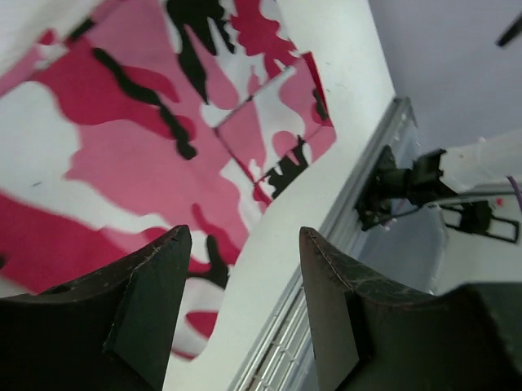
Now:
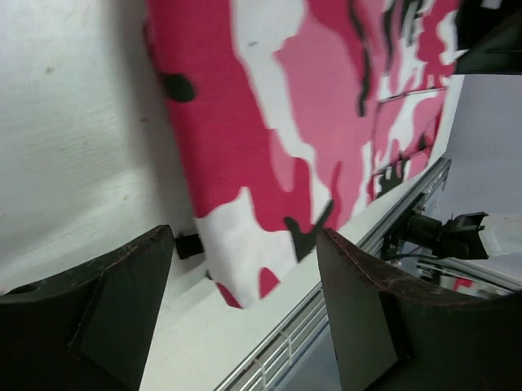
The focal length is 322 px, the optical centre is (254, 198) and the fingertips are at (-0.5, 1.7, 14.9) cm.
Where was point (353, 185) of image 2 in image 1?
[228, 208]
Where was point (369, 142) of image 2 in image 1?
[232, 161]
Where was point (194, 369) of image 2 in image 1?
out of view
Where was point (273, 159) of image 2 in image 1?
[120, 245]
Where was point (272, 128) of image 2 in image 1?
[102, 226]
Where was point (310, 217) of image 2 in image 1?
[193, 262]
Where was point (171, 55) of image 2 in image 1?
out of view
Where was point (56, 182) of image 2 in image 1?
out of view
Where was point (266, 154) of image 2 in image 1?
[111, 247]
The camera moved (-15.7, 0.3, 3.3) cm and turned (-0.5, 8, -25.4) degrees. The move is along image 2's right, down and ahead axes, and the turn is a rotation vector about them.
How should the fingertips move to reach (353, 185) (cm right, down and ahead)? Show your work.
Match in image 1: (228, 208)
Lens distortion: small
With the camera's turn undone = (228, 208) rotated by (0.5, -8, 25.4) degrees = (182, 183)
Disparity in x = 182 - 353 = -171 px
Pixels from centre = 182 - 254 = -72 px
Depth = (focal length × move right - pixels from centre × move ahead) / disparity = (322 × (-15.7) - (-72) × 3.3) / (-171) = (-5055.4 - (-237.6)) / (-171) = -4817.8 / (-171) = 28.2 cm
Right of the camera = (x - centre x) × depth / focal length = (353 - 254) × 28.2 / 322 = 8.7 cm
Down from the camera = (y - centre y) × depth / focal length = (185 - 198) × 28.2 / 322 = -1.1 cm
From the fingertips = (right, down, depth) - fingertips = (8.7, -1.1, 28.2) - (-0.5, 1.7, 14.9) = (9.2, -2.8, 13.3) cm
Would closing now pinch that exact spot? no
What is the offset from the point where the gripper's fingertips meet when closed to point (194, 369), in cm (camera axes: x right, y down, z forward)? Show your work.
Match in image 1: out of view, so can't triangulate
Depth ≈ 27.3 cm
Right of the camera ≈ -5.2 cm
Down from the camera ≈ 14.7 cm
From the fingertips = (right, down, depth) - fingertips = (-5.2, 14.7, 27.3) - (-0.5, 1.7, 14.9) = (-4.7, 13.0, 12.4) cm
Would closing now pinch that exact spot? no
